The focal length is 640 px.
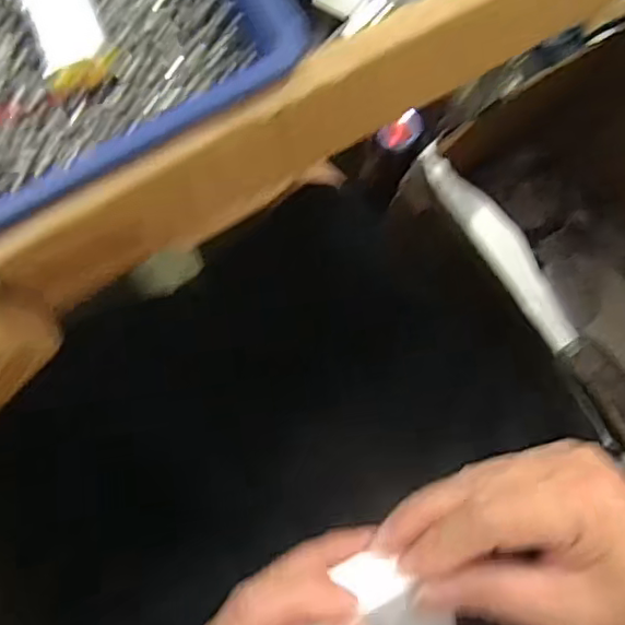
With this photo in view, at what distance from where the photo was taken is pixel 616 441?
60.7 cm

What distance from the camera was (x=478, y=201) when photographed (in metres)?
0.634

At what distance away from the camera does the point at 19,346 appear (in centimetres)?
21.0

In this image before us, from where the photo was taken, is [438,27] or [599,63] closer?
[438,27]

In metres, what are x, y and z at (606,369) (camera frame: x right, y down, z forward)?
(0.375, 0.068, 0.839)

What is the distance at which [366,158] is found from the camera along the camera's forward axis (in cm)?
88.5

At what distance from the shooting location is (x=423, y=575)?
0.828 ft

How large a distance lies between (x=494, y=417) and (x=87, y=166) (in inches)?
26.70

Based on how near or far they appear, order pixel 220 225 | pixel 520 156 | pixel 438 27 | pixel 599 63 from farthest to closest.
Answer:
pixel 520 156 > pixel 599 63 > pixel 220 225 > pixel 438 27

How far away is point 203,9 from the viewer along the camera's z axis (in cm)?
20.3

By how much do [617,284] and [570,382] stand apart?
235mm

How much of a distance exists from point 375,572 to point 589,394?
428 mm

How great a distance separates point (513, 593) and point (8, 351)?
0.196m

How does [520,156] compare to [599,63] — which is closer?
[599,63]

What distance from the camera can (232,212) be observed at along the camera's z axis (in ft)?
0.785

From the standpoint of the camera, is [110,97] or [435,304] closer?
[110,97]

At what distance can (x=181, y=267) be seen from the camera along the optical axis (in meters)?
0.972

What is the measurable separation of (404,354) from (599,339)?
0.837 feet

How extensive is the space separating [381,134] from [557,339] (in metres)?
0.322

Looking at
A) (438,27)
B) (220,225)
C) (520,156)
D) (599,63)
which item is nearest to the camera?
(438,27)

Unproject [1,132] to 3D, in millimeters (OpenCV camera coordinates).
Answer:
(-99, -58, 199)

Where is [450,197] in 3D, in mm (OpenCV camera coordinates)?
(133, -114, 616)

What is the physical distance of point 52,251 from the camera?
0.202 meters
